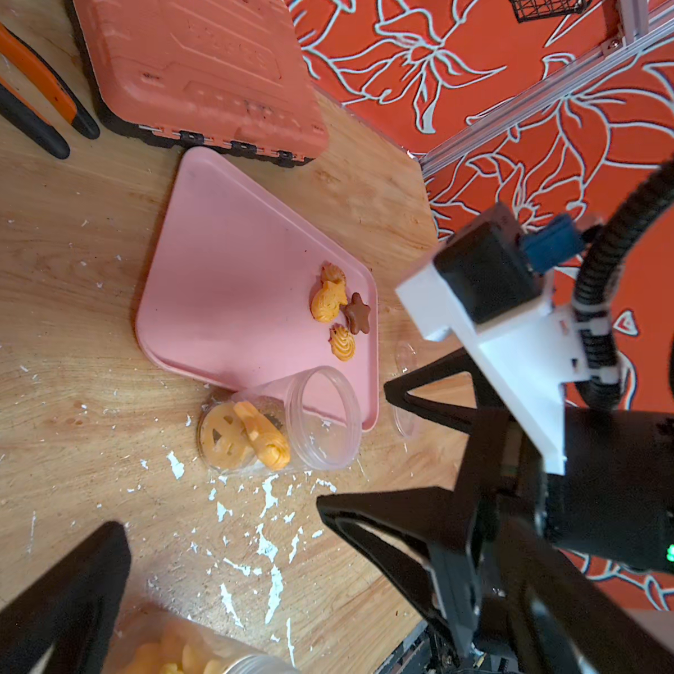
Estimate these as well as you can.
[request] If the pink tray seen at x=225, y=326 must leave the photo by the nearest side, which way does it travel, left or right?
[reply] left
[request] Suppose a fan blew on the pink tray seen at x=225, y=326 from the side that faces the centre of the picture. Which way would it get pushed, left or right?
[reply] left
